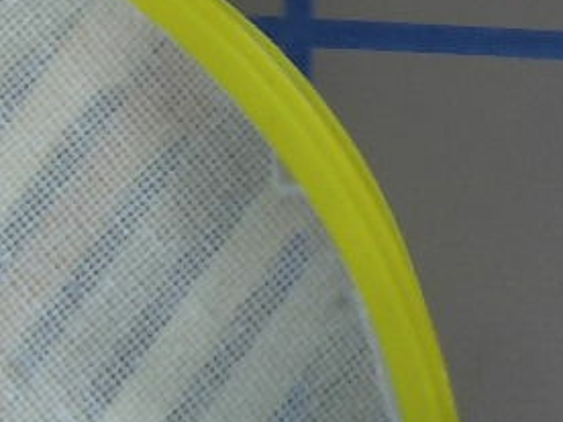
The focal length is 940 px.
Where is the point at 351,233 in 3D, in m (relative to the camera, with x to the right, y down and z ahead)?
(0.010, 0.003, 0.128)

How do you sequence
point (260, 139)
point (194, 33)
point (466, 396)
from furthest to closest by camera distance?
point (466, 396), point (260, 139), point (194, 33)

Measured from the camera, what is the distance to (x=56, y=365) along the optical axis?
169 mm

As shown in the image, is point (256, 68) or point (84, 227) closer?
point (256, 68)

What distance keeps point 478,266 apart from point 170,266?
0.568 feet

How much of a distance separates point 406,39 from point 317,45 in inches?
1.22

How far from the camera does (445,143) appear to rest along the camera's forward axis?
0.32 m

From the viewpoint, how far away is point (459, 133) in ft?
1.04

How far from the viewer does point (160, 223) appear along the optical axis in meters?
0.16

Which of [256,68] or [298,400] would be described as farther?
[298,400]

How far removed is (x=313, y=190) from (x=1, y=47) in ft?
0.22

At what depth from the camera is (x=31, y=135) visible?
6.46 inches

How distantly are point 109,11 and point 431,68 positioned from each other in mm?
180

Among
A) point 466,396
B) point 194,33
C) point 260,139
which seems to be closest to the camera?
point 194,33

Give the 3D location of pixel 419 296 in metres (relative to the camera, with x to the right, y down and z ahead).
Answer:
(0.019, 0.012, 0.130)

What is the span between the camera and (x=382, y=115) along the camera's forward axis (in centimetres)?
31.9

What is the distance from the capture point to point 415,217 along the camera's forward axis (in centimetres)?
31.7

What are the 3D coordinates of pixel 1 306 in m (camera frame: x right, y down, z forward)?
(-0.048, 0.016, 0.169)

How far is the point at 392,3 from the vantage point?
0.32 metres

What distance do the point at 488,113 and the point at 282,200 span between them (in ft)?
0.58

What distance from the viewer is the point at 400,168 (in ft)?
1.04

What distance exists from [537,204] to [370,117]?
6.4 centimetres
